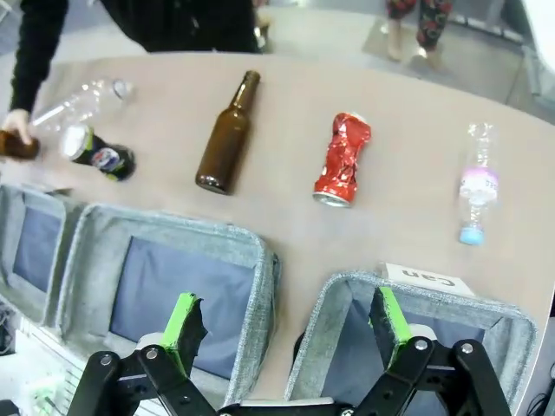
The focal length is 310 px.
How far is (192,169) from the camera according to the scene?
18.71 inches

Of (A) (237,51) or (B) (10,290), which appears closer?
(B) (10,290)

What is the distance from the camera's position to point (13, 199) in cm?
51.2

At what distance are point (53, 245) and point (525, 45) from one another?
89.61 inches

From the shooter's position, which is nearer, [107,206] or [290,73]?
[107,206]

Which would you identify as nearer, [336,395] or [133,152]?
[336,395]

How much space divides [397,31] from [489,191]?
1365mm

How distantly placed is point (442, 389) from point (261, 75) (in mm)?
502

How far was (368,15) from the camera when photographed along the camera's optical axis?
141.6cm

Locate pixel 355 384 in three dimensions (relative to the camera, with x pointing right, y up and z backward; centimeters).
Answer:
(10.1, -22.2, -36.3)

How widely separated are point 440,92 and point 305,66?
0.727 ft

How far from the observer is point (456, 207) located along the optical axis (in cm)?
38.9

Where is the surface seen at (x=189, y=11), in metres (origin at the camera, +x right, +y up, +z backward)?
(-0.214, 0.490, -0.631)

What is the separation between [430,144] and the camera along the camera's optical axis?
0.41 m

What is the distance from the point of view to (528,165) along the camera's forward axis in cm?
37.5

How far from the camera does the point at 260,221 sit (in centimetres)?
43.9

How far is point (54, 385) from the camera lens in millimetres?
577

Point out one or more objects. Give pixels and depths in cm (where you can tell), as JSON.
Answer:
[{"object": "brown bottle", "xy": [227, 139], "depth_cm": 42.6}, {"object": "red can", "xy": [342, 159], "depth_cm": 39.3}, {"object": "black can", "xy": [98, 152], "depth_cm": 42.0}, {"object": "small clear bottle", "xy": [476, 193]}, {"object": "large clear bottle", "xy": [79, 104]}]
